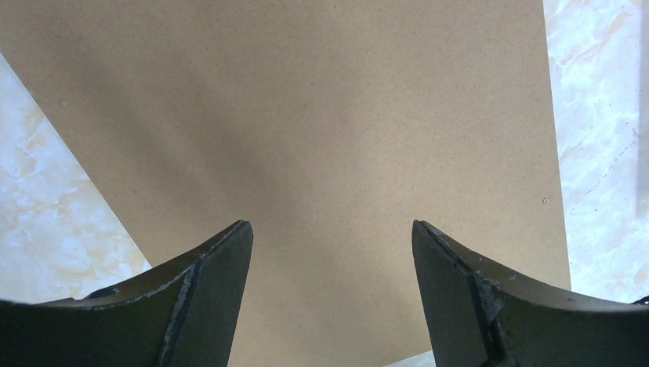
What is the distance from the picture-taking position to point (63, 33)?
0.19 m

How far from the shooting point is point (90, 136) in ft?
0.70

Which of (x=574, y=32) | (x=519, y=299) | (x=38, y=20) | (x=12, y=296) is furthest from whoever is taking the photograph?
(x=12, y=296)

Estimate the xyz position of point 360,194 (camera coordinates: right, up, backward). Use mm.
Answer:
(26, -8, -241)

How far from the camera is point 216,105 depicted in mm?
211

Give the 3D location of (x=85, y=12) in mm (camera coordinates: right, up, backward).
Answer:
(-132, 95, -188)

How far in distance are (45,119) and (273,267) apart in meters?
0.17

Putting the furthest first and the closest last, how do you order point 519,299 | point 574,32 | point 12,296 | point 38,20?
point 12,296 > point 574,32 > point 38,20 > point 519,299

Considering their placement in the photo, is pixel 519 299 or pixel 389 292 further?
pixel 389 292

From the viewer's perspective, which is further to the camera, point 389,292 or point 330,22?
point 389,292

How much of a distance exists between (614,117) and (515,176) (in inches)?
3.12

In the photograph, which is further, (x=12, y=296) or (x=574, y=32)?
(x=12, y=296)

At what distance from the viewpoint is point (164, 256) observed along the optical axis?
0.25 meters

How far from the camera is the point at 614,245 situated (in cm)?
27.9

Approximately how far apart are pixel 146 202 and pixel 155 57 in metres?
0.10

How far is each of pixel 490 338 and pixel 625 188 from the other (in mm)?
274

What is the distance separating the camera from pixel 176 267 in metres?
0.09

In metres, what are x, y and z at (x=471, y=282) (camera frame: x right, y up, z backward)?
(0.037, -0.025, -0.084)

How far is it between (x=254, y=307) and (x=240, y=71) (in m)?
0.18

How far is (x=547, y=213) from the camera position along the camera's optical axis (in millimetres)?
260

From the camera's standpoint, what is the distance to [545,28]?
210 mm

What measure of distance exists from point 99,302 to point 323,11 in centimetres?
18.6

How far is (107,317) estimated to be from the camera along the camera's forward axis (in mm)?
55
